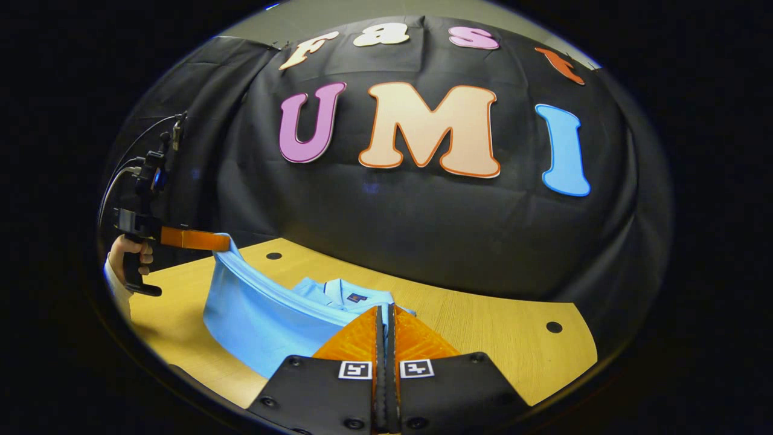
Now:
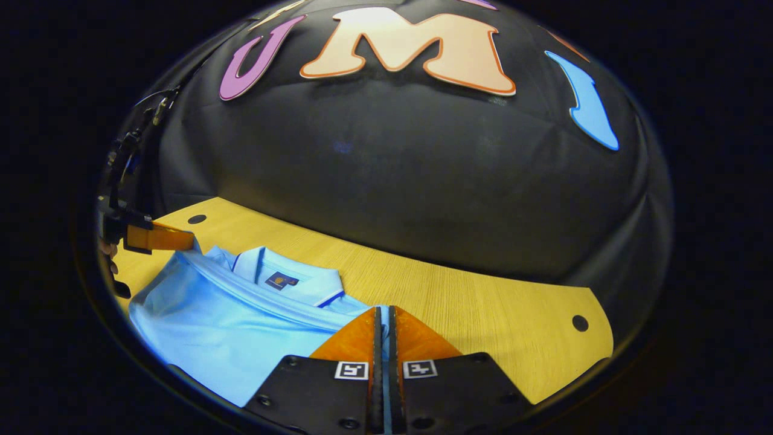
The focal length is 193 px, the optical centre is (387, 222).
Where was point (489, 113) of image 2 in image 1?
[480, 192]
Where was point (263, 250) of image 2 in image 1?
[340, 280]
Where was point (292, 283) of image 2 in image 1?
[363, 299]
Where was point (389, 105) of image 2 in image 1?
[418, 191]
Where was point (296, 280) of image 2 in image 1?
[365, 297]
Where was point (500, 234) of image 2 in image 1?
[490, 268]
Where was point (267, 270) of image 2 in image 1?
[346, 292]
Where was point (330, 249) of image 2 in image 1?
[381, 280]
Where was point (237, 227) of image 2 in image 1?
[308, 263]
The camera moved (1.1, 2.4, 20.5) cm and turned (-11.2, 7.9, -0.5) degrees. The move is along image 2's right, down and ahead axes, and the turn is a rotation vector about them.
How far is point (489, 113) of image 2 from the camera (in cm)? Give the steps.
Same point in image 1: (480, 192)
Lens distortion: too large to triangulate
Depth by eye ≈ 21.3 cm
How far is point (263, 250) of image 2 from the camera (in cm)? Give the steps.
Same point in image 1: (340, 280)
Lens distortion: too large to triangulate
Depth by eye ≈ 27.2 cm
